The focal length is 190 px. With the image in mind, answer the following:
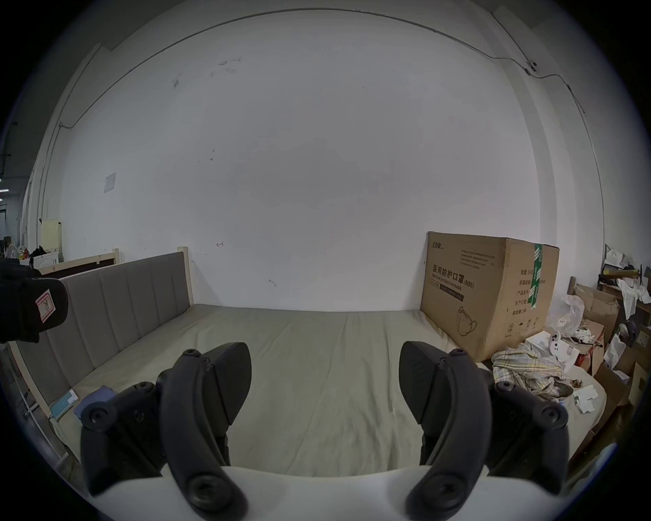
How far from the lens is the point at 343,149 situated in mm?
987

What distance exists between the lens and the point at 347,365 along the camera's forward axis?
62.5 cm

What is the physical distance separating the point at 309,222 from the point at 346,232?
0.690 ft

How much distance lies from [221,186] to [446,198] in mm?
1384

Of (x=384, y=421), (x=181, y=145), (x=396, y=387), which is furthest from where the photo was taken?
(x=181, y=145)

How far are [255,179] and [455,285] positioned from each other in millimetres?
1194

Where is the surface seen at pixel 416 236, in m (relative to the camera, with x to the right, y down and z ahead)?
(0.544, -0.145, 1.080)

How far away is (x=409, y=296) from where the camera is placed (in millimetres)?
1139

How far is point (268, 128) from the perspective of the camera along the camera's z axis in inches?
37.42

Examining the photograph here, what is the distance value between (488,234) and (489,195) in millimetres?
289

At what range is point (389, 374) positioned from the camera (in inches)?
22.18

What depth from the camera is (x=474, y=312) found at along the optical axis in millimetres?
638

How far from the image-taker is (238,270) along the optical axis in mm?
1086

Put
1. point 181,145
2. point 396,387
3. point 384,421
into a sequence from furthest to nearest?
point 181,145 → point 396,387 → point 384,421

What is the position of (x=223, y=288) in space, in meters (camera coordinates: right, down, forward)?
(-0.638, 0.176, 1.101)

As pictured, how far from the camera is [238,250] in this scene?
1.07 m

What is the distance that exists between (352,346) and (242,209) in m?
0.92

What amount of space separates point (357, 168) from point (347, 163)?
2.54 inches

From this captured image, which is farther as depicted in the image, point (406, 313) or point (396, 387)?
point (406, 313)

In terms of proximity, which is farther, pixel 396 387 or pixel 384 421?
pixel 396 387

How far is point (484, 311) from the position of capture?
1.883 feet

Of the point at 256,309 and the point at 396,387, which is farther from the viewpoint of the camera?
the point at 256,309

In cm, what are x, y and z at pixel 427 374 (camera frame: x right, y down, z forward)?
(5.0, 5.5, 7.6)
